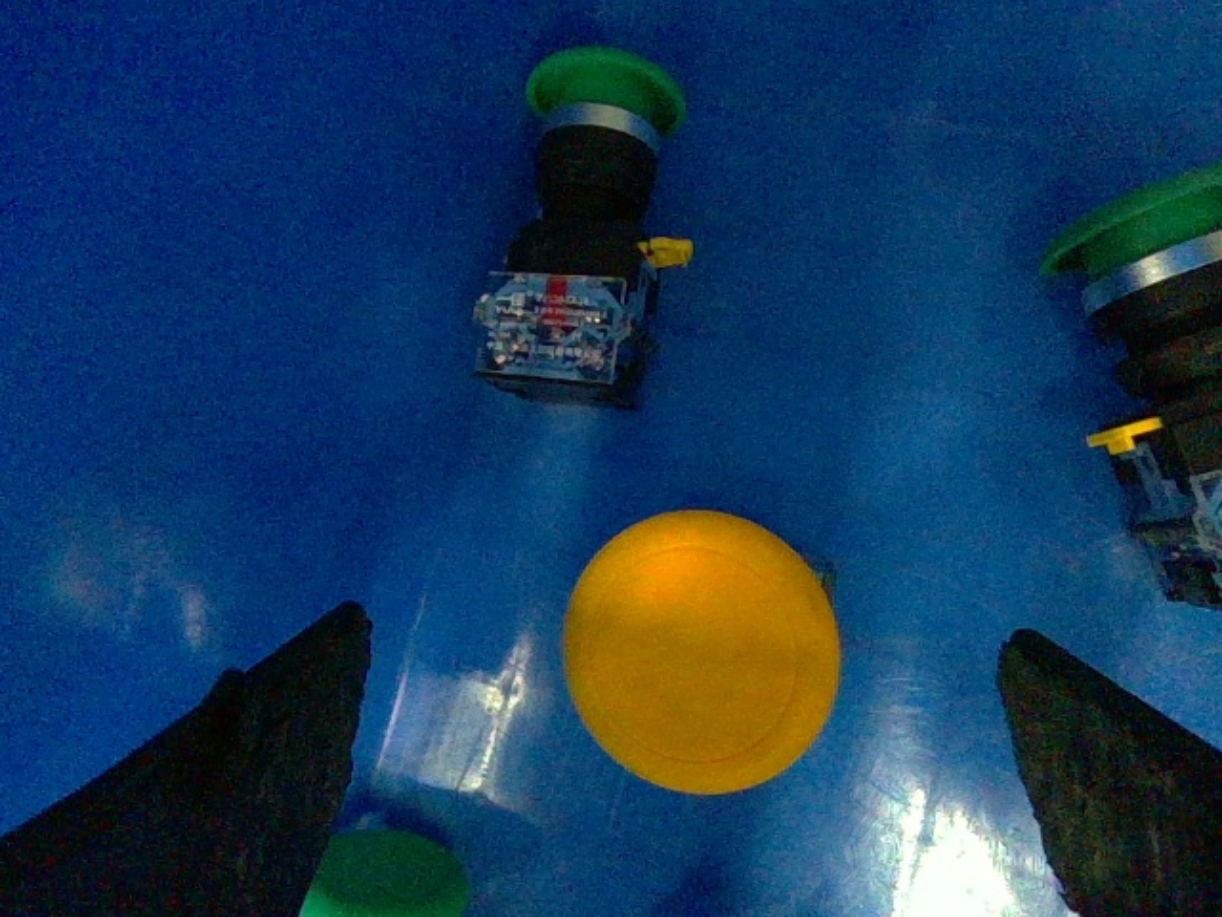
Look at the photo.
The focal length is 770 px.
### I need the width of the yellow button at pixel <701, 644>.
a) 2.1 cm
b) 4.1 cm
b

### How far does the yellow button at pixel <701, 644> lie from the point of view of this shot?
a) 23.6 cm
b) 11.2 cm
b

